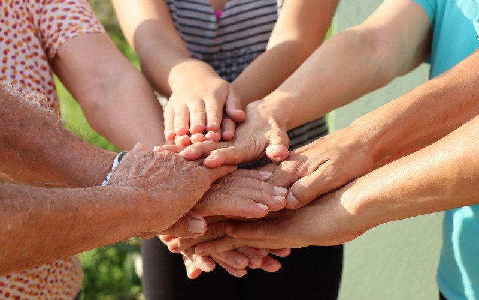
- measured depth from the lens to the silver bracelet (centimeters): 122
